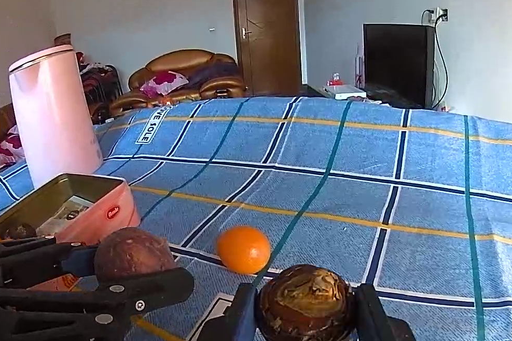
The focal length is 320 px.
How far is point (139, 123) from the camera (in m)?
0.489
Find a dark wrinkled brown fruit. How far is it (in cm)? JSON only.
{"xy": [304, 312], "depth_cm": 10.5}
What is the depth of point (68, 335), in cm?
7.9
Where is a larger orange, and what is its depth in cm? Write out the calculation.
Position in the image: (243, 249)
Edge pixels: (243, 225), (243, 273)
Apparent size = 273 - 225 = 48 px
Physical size ≈ 3.5 cm
Depth = focal length × physical size / apparent size = 320 × 3.5 / 48 = 23.3 cm
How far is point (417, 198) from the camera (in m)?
0.307
